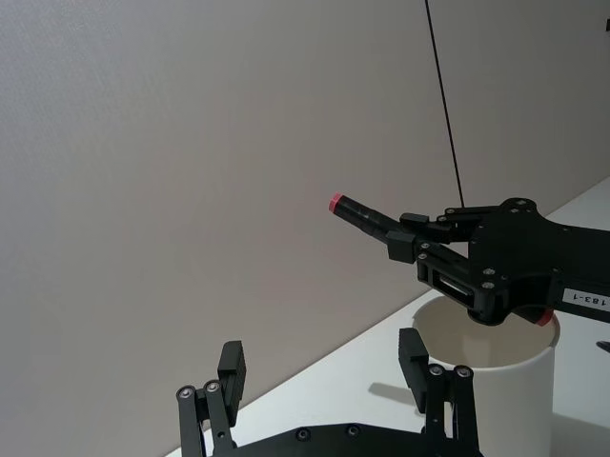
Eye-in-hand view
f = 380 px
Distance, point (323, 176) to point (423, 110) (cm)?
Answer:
16.3 cm
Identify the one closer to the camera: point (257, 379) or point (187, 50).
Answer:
point (187, 50)
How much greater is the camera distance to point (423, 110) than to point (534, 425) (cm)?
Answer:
23.9 cm
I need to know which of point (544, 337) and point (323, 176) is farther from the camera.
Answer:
point (323, 176)
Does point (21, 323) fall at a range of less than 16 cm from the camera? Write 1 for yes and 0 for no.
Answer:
0
